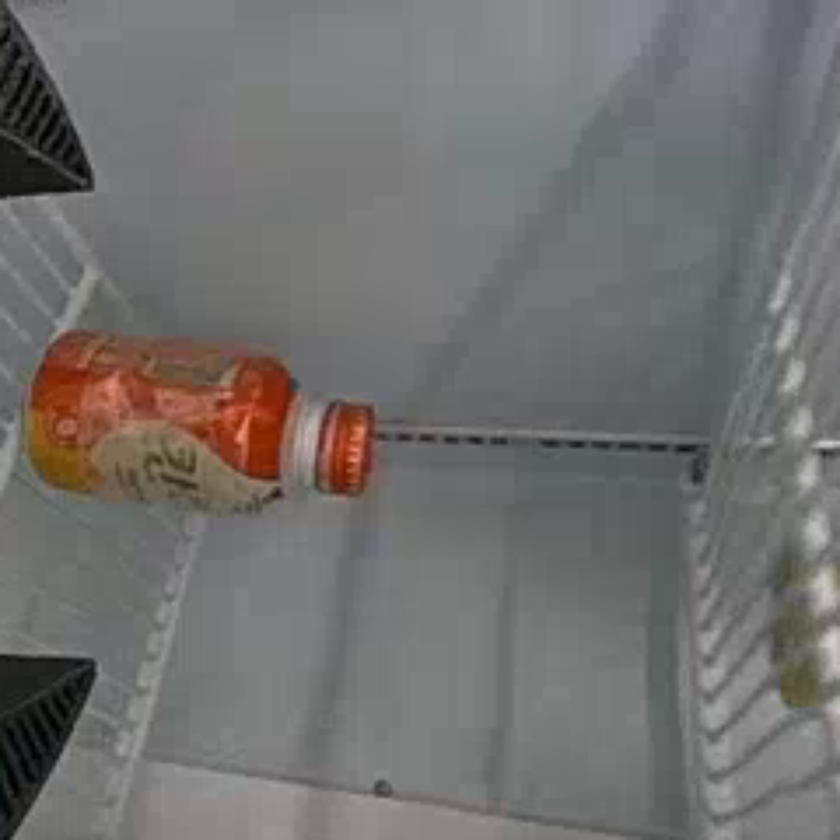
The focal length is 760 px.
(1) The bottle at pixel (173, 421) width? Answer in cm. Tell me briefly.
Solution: Something like 6.4 cm.
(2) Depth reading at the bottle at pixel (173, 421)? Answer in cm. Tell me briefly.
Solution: 27.4 cm from the camera.
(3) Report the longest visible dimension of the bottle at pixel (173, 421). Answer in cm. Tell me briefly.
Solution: It measures roughly 12.8 cm.
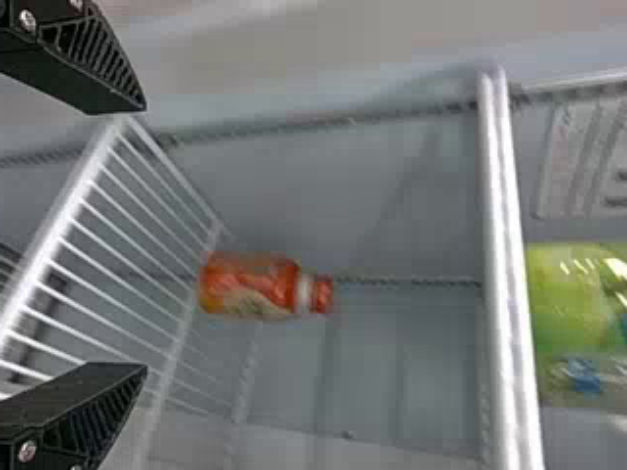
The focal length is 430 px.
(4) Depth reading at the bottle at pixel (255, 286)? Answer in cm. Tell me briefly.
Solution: 40.3 cm from the camera.
